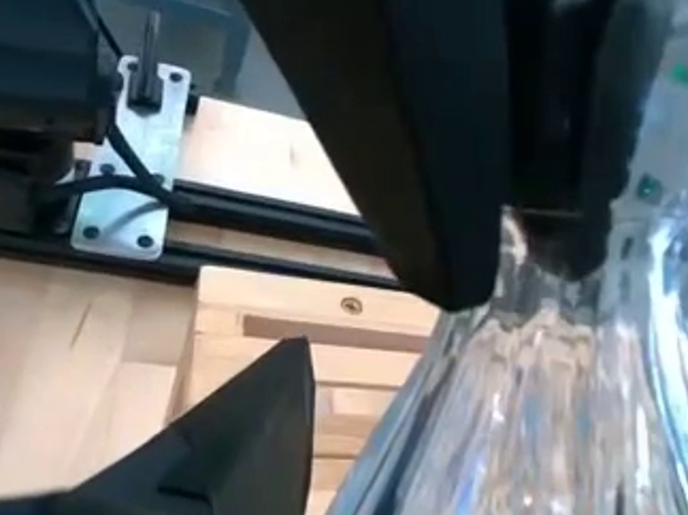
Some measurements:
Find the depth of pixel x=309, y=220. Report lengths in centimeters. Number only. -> 48.9
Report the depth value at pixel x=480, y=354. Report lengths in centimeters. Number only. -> 7.4
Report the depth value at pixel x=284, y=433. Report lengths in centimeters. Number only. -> 8.0
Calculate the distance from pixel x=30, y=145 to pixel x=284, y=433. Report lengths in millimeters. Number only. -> 350
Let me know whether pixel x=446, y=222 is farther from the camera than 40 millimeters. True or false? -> true
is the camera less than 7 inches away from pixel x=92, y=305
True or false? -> false
